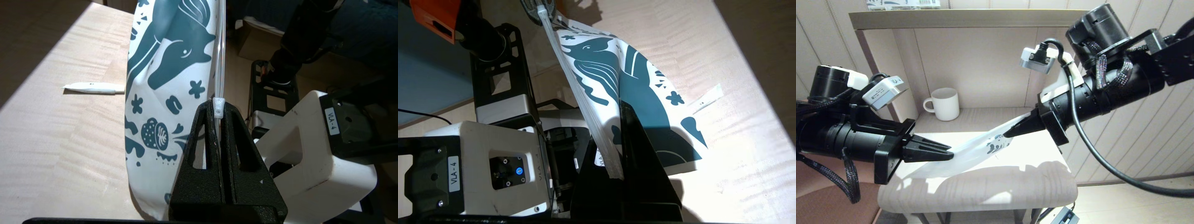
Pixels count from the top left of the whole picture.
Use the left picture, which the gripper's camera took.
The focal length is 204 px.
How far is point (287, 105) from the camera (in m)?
0.591
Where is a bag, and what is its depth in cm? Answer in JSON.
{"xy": [162, 93], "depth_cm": 14.5}
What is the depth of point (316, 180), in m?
0.250
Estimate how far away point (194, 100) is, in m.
0.138
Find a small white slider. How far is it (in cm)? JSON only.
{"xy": [219, 107], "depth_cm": 11.4}
